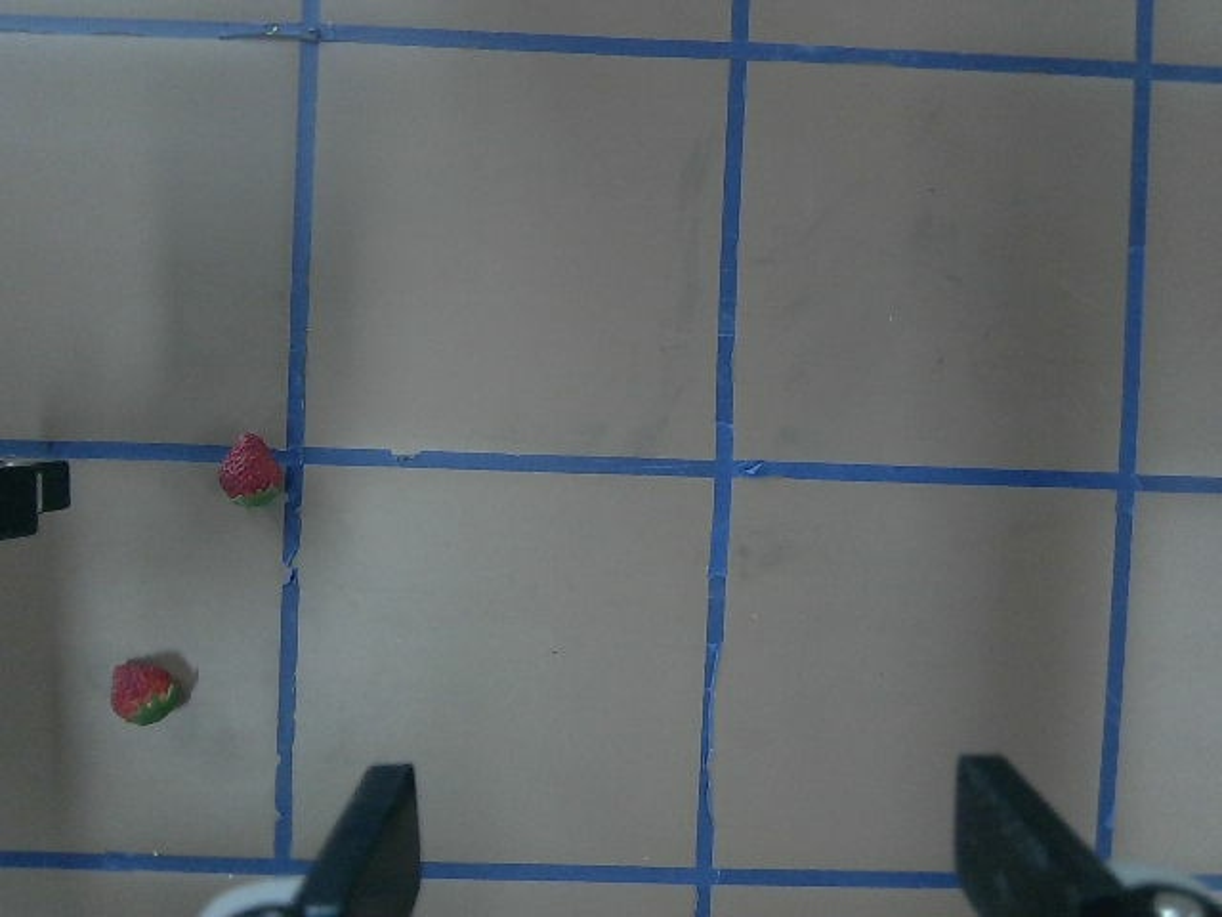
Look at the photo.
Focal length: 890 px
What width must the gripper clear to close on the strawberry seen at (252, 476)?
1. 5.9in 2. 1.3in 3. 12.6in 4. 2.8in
2
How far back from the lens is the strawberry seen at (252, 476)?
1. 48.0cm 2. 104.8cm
1
